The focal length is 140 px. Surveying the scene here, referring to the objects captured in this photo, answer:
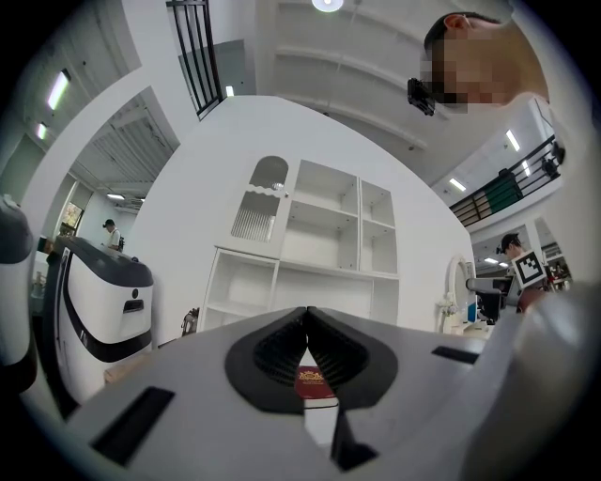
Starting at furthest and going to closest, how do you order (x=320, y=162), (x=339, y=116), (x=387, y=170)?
(x=339, y=116)
(x=387, y=170)
(x=320, y=162)

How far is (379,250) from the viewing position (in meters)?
0.935

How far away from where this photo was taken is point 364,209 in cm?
111.8

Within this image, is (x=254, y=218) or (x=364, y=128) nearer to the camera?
(x=254, y=218)

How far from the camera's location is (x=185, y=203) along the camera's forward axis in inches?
35.76

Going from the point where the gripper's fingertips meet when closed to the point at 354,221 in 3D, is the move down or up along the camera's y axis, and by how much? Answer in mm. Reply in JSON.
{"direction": "up", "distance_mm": 158}

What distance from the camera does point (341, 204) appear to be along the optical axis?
1057 millimetres

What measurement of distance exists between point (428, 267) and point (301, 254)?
3.948ft

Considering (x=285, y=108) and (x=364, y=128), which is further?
(x=364, y=128)

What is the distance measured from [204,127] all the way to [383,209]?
2143mm

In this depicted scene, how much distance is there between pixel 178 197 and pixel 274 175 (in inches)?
34.89

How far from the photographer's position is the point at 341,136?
4.642 ft

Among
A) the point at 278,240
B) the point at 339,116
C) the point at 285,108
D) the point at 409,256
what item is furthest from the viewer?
the point at 339,116

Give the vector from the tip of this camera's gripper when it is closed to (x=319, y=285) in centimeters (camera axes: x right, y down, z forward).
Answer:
(9.5, 25.0, 78.8)

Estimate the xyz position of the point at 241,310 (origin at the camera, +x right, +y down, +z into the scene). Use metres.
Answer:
(-0.275, 0.318, 0.559)

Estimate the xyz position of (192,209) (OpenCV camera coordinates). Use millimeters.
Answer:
(-837, -218, 899)

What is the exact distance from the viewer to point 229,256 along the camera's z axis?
24.27 inches

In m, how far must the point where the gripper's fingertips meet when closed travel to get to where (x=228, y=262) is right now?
0.728

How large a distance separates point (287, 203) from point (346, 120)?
491.8cm

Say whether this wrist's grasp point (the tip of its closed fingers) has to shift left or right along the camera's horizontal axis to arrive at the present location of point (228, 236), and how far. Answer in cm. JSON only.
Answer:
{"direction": "left", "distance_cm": 34.4}

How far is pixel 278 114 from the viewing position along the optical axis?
4.651 ft

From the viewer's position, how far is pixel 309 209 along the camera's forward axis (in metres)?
0.783

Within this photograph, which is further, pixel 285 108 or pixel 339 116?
pixel 339 116

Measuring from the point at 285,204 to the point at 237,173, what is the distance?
2.229ft

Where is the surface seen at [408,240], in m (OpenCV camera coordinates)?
(0.924, 0.011, 1.095)

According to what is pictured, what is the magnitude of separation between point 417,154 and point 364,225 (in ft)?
17.926

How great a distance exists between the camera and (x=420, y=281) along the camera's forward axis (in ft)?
3.283
